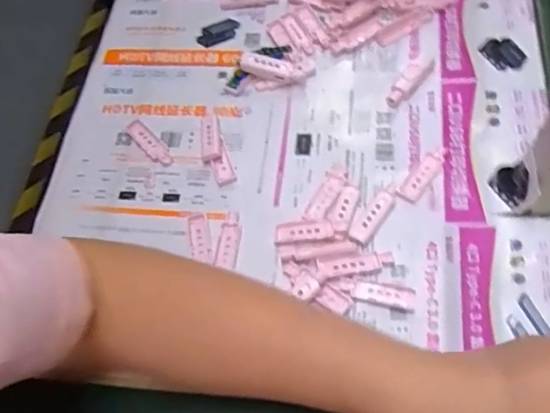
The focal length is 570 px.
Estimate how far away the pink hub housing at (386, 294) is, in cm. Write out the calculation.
Endpoints: (352, 288), (415, 301)
Real size ≈ 4.5 cm
Size in the image = √((415 − 352)² + (301 − 288)²) = 64 px
Depth = focal length × real size / size in the image = 570 × 4.5 / 64 = 40.1 cm
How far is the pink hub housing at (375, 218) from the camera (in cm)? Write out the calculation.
Endpoints: (394, 184), (353, 240)
Real size ≈ 5.2 cm
Size in the image = √((394 − 353)² + (240 − 184)²) = 69 px
Depth = focal length × real size / size in the image = 570 × 5.2 / 69 = 43.0 cm
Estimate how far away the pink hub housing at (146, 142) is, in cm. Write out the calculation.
Endpoints: (128, 124), (171, 164)
Real size ≈ 4.9 cm
Size in the image = √((171 − 128)² + (164 − 124)²) = 59 px
Depth = focal length × real size / size in the image = 570 × 4.9 / 59 = 47.3 cm
